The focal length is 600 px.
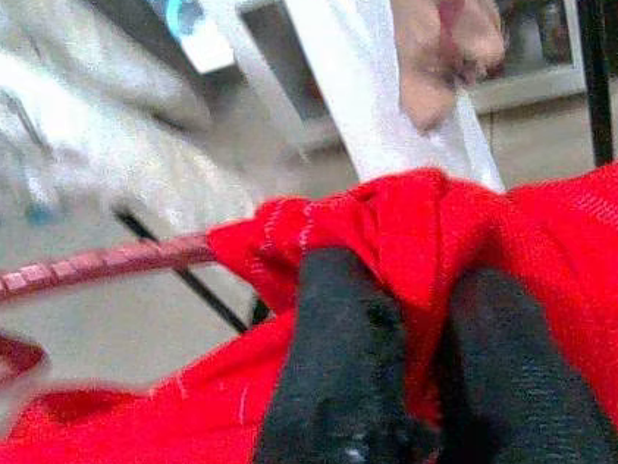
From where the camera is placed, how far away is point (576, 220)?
104 mm

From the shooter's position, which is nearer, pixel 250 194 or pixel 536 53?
pixel 250 194

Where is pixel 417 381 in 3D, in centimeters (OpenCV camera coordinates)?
(1.3, 1.8, 7.0)

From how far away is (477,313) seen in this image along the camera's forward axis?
0.222ft

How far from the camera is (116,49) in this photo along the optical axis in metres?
0.775

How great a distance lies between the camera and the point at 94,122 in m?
0.605

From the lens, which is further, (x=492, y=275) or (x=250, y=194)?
(x=250, y=194)

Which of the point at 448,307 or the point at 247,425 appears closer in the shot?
the point at 448,307

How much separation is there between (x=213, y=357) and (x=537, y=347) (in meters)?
0.076

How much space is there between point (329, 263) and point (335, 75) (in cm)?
59.5

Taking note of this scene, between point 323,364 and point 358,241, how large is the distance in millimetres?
25

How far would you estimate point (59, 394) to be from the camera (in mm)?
181

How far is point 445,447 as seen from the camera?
0.209ft

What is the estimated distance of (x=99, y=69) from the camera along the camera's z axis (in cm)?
71.3

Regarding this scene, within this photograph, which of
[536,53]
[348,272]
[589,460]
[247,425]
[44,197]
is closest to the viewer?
[589,460]

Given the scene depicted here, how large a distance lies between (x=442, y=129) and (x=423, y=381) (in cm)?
49.5

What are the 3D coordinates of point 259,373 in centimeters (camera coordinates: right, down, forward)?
(-1.0, 2.8, 11.6)

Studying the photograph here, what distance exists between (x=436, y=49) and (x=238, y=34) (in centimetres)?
76.5

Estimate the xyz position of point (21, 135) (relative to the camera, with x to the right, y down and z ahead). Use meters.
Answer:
(-0.283, -0.095, 0.606)

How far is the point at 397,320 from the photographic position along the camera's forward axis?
6.7 cm

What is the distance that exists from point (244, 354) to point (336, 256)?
45 mm

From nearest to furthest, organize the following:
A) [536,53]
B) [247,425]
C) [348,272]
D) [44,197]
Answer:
[348,272], [247,425], [44,197], [536,53]

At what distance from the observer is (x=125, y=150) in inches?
24.64
